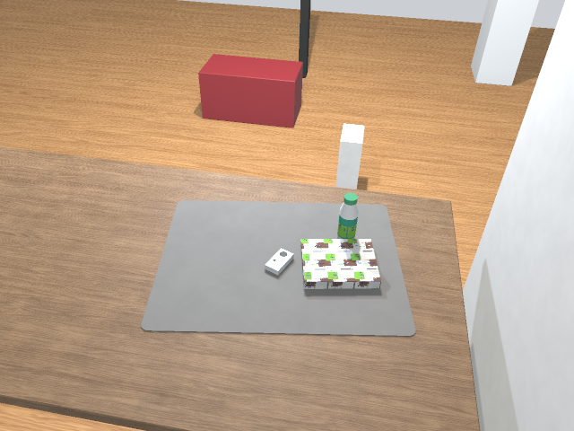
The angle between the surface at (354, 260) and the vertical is 90°.
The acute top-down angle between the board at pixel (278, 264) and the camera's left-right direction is 57°.
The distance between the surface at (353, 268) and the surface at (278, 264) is 165mm.
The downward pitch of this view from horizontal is 39°.
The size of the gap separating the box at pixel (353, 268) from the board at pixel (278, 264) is 18mm.
